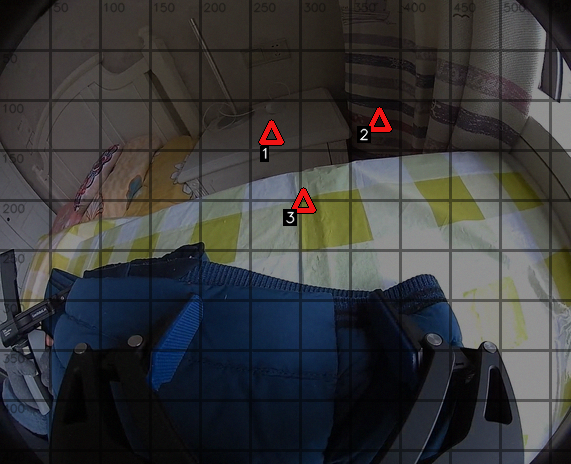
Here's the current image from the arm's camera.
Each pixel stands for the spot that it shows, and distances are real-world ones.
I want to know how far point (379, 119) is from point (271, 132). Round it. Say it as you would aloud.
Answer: Thirty-one centimetres
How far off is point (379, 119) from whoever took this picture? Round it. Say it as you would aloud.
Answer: Fifty centimetres
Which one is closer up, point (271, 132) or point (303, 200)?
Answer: Point (303, 200)
